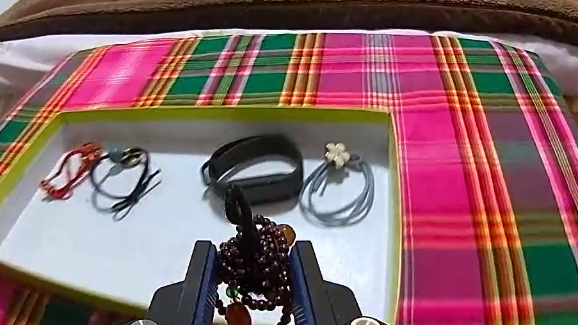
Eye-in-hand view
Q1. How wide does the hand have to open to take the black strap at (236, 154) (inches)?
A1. 2.7

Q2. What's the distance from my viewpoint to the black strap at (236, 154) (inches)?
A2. 10.6

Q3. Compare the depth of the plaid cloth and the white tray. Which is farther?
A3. white tray

